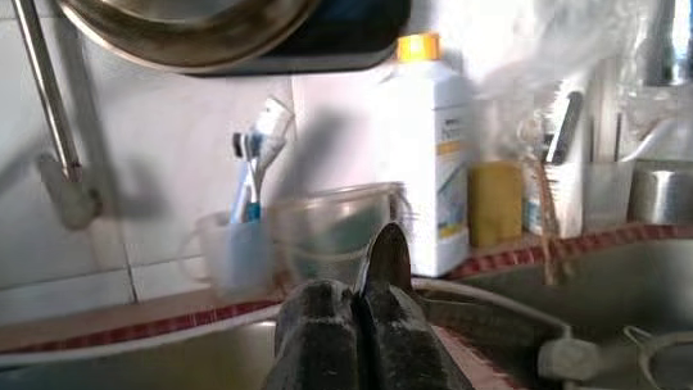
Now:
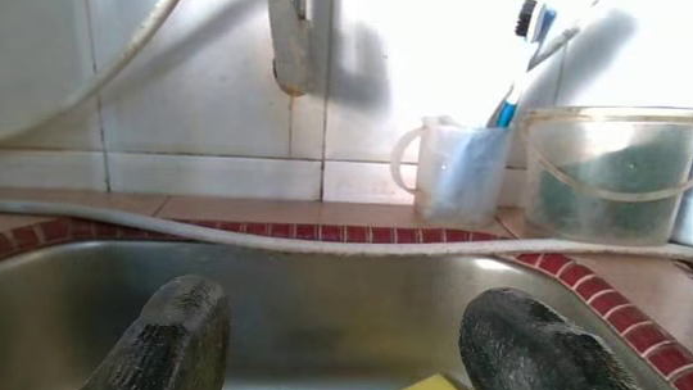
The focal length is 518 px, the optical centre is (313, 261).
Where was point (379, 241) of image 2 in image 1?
[181, 328]
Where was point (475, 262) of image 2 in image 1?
[263, 326]
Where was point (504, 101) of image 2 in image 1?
[249, 202]
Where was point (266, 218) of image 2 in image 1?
[82, 331]
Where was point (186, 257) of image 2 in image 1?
[14, 382]
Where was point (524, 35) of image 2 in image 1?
[241, 157]
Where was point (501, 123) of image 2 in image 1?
[252, 217]
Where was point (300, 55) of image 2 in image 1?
[76, 199]
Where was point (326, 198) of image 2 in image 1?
[140, 297]
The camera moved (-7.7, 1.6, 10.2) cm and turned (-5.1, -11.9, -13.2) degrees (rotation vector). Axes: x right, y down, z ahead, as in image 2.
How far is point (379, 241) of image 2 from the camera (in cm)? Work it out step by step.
Same point in image 1: (181, 328)
Lens distortion: small
With the camera's turn undone = (181, 328) rotated by (5.1, 11.9, 13.2) degrees = (285, 262)
Disparity in x = 285 − 379 = -94 px
Pixels from centre = 285 − 313 = -28 px
Depth = (focal length × move right − pixels from centre × move ahead) ÷ disparity = (518 × (-7.7) − (-28) × 10.2) ÷ (-94) = (-3988.6 − (-285.6)) ÷ (-94) = -3703 ÷ (-94) = 39.4 cm
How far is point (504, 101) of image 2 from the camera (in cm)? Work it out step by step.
Same point in image 1: (249, 202)
Lens distortion: small
With the camera's turn undone = (249, 202) rotated by (5.1, 11.9, 13.2) degrees = (377, 154)
Disparity in x = 377 − 504 = -127 px
Pixels from centre = 377 − 313 = 64 px
Depth = (focal length × move right − pixels from centre × move ahead) ÷ disparity = (518 × (-7.7) − 64 × 10.2) ÷ (-127) = (-3988.6 − 652.8) ÷ (-127) = -4641.4 ÷ (-127) = 36.5 cm
